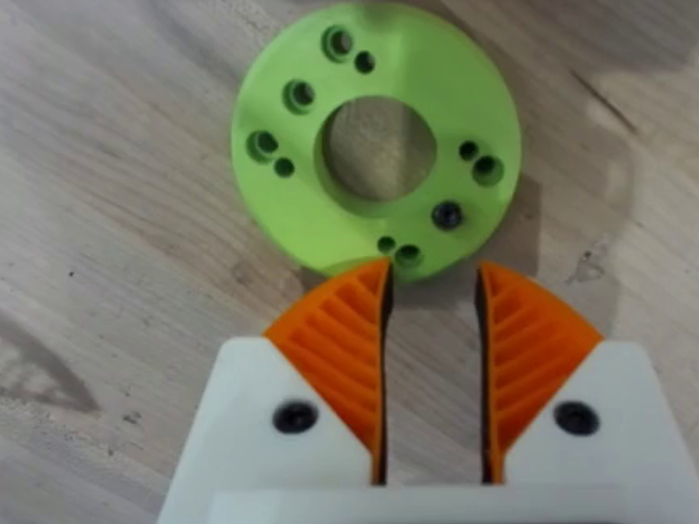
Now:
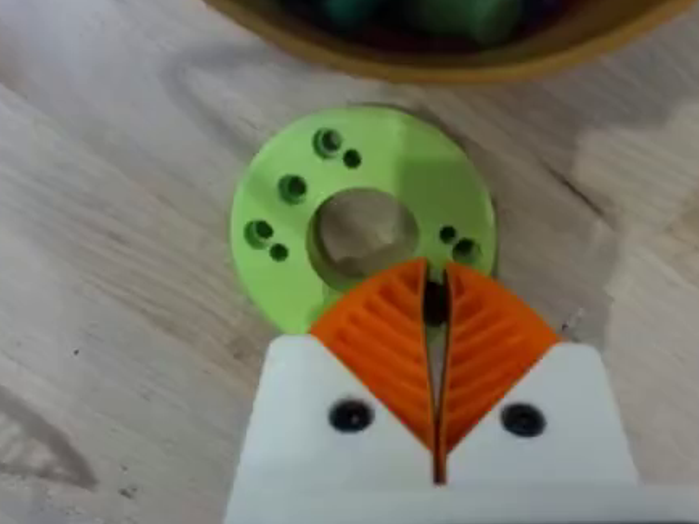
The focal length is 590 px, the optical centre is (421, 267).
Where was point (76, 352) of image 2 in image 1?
[71, 274]
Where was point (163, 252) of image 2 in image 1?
[159, 167]
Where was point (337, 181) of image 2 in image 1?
[348, 88]
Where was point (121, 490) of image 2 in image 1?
[124, 416]
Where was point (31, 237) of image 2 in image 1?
[16, 149]
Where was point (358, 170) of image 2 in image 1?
[371, 75]
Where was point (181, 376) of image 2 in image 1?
[182, 300]
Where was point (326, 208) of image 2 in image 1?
[336, 118]
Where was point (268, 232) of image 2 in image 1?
[271, 146]
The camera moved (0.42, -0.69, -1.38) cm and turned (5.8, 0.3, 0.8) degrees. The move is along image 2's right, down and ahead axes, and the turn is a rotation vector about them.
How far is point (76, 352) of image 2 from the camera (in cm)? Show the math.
Match in image 1: (71, 274)
Lens distortion: small
With the camera's turn undone = (71, 274) rotated by (-5.8, -0.3, -0.8) degrees = (65, 339)
Parallax in y = 339 - 352 = -13 px
Pixels from centre = 339 - 267 = 72 px
Depth = (focal length * move down - pixels from centre * move ahead) / parallax = (590 * (-0.69) - 72 * (-1.38)) / (-13) = (-407.1 - (-99.36)) / (-13) = -307.74 / (-13) = 23.7 cm
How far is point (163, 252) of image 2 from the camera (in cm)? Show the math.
Match in image 1: (159, 167)
Lens distortion: small
With the camera's turn undone = (159, 167) rotated by (-5.8, -0.3, -0.8) degrees = (157, 231)
Parallax in y = 231 - 252 = -21 px
Pixels from centre = 231 - 267 = -36 px
Depth = (focal length * move down - pixels from centre * move ahead) / parallax = (590 * (-0.69) - (-36) * (-1.38)) / (-21) = (-407.1 - 49.68) / (-21) = -456.78 / (-21) = 21.8 cm
